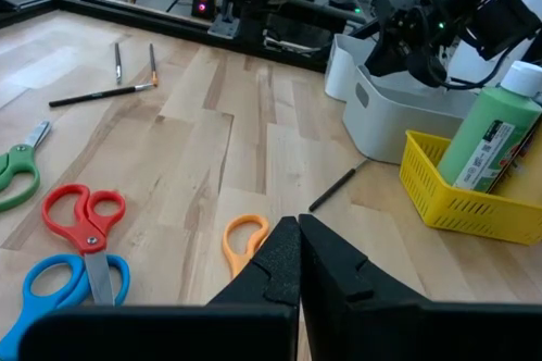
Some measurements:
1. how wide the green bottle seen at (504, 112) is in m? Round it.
Approximately 0.05 m
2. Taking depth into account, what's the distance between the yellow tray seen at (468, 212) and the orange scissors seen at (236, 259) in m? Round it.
Approximately 0.23 m
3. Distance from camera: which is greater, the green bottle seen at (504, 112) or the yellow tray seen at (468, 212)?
The yellow tray
